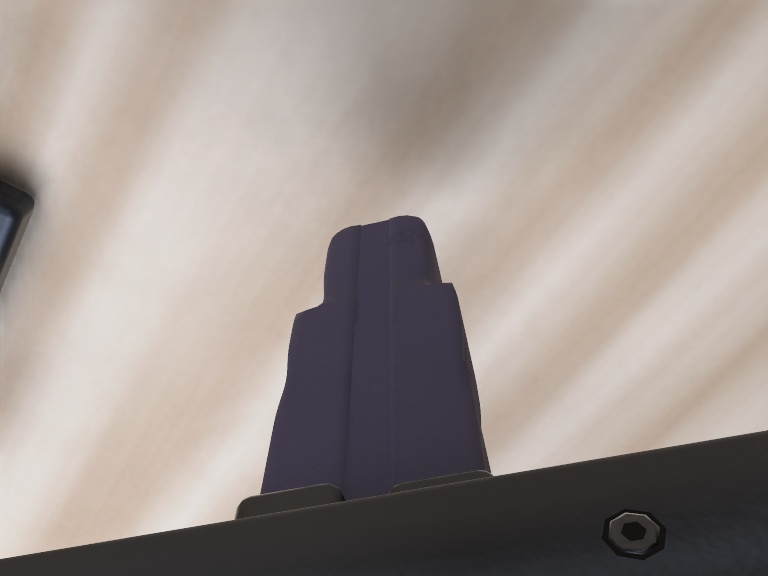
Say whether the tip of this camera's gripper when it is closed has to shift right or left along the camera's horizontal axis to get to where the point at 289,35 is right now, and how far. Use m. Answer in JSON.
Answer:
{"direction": "left", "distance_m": 0.021}

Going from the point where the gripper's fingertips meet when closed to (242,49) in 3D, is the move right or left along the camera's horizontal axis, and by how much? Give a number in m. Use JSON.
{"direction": "left", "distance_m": 0.032}

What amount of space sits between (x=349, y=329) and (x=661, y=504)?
0.207 ft

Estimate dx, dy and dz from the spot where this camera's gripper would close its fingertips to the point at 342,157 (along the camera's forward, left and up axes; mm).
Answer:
(20, 10, 26)

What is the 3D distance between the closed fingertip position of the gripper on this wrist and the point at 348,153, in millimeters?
34

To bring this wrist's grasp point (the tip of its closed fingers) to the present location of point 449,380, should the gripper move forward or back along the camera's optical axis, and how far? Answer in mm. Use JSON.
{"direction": "back", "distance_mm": 54}

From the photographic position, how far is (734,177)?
0.175 m

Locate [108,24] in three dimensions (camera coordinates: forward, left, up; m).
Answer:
(0.157, 0.059, 0.057)

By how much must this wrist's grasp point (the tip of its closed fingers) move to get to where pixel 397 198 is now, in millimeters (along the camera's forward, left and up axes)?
(25, -3, 16)

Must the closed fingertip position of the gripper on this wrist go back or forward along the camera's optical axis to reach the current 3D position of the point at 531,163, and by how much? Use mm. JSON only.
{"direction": "forward", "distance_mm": 20}

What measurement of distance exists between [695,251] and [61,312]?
166 millimetres

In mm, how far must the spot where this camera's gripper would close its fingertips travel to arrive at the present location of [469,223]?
37

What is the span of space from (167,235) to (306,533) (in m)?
0.132

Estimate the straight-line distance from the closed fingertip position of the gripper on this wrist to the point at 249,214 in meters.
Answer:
0.045

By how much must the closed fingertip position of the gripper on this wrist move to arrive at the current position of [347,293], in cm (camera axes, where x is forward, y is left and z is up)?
(-2.8, 0.7, -0.6)

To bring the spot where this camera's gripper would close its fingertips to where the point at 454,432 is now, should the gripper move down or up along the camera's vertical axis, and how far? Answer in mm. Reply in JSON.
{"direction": "down", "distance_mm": 23}

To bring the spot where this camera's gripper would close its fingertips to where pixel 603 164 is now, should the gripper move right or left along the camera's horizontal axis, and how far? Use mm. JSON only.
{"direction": "right", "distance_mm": 52}

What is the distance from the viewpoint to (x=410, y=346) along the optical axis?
10.7 centimetres

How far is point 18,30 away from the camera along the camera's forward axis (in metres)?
0.158

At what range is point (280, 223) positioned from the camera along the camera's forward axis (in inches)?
7.14
